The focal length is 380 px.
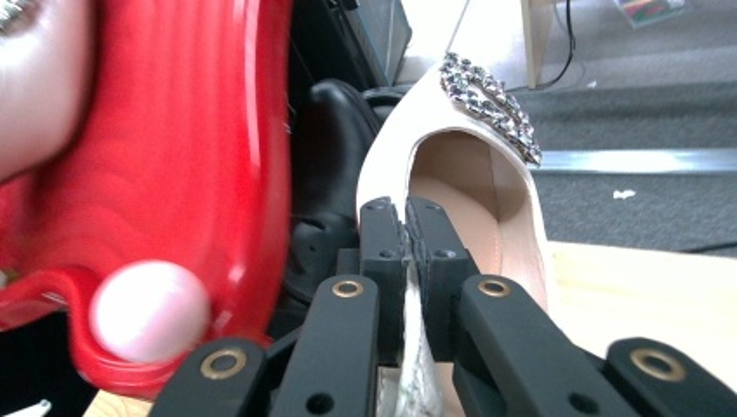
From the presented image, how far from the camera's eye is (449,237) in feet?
0.311

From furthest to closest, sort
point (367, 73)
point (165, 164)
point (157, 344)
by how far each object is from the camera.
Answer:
point (367, 73), point (165, 164), point (157, 344)

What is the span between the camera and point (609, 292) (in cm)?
38.3

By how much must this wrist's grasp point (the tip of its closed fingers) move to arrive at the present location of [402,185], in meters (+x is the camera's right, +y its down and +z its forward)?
(0.004, -0.015, 0.024)

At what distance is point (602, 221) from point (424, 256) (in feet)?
3.950

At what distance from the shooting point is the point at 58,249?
0.729 ft

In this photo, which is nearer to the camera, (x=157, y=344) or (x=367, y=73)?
(x=157, y=344)

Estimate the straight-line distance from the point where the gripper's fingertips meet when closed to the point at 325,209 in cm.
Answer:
17.0

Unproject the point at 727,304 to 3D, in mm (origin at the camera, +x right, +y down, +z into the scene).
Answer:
(325, 87, 339)

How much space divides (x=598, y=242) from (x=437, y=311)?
45.97 inches

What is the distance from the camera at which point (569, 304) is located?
392mm

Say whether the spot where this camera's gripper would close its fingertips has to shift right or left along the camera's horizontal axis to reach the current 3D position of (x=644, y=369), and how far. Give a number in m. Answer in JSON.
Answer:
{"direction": "right", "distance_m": 0.033}

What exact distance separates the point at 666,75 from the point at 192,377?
169.2 cm

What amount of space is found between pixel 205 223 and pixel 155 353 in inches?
2.13

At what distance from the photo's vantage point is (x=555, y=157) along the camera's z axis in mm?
1275

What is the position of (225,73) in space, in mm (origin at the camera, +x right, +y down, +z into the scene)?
(-59, -55, 155)

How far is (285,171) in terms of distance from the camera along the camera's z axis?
0.148 meters

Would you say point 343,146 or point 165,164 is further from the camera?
point 343,146

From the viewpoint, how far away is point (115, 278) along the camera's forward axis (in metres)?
0.114

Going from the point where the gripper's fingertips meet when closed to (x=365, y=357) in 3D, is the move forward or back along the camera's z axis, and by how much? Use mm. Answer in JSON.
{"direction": "back", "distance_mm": 54}

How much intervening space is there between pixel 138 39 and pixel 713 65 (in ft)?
5.508

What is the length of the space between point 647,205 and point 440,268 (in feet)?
4.106

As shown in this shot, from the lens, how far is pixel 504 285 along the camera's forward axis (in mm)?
78

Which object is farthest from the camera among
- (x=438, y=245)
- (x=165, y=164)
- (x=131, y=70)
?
(x=131, y=70)

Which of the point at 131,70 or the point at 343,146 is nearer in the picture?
the point at 131,70

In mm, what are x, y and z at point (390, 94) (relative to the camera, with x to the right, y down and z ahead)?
(21, -104, 345)

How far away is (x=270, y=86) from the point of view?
0.148m
